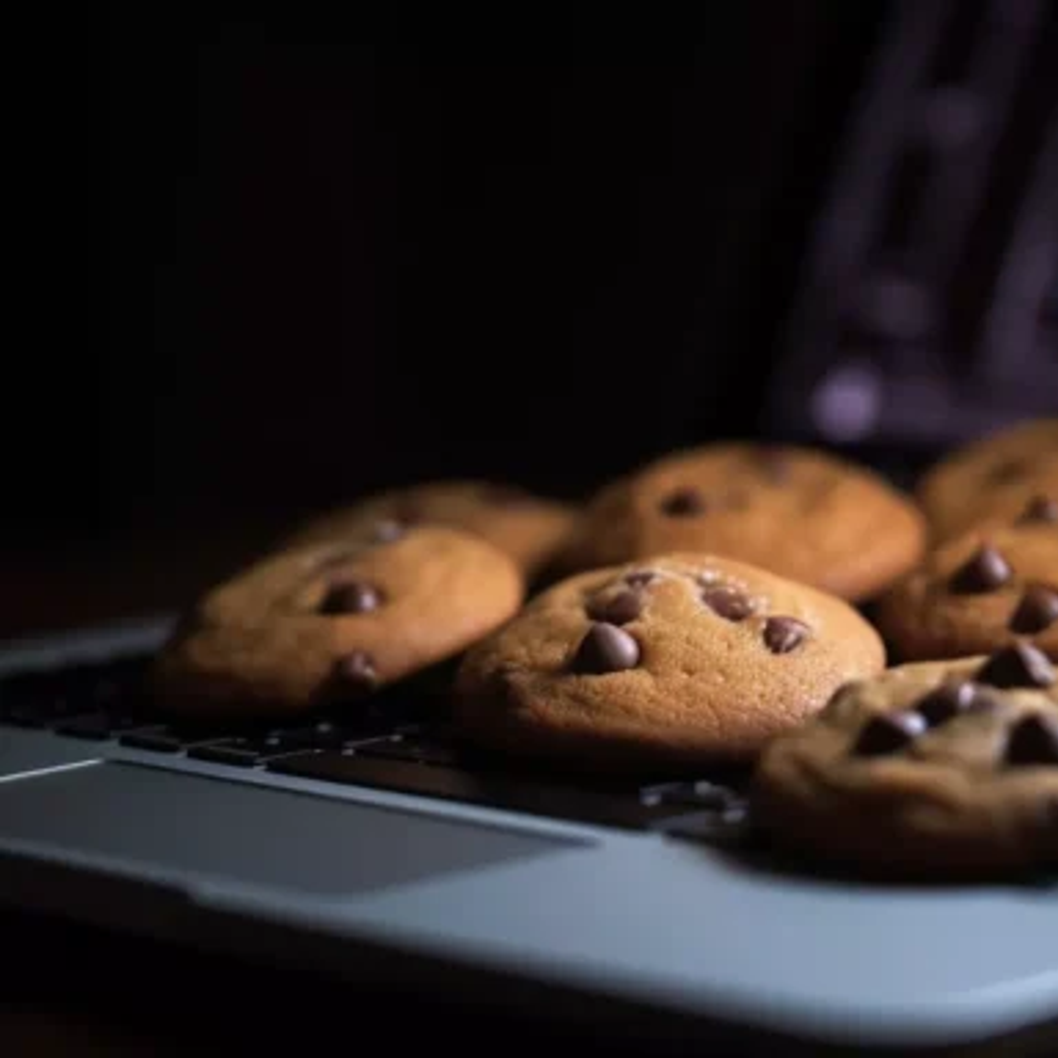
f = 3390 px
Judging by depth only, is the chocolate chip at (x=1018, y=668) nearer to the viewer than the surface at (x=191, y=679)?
Yep
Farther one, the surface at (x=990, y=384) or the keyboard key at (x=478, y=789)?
Farther: the surface at (x=990, y=384)
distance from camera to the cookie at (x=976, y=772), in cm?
46.4 centimetres from the camera.
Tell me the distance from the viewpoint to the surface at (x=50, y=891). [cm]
Looks like 48.9 centimetres.
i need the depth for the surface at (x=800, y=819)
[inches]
Estimated at 18.4 inches.
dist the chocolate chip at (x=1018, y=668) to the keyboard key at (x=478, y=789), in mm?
The distance is about 86 millimetres.
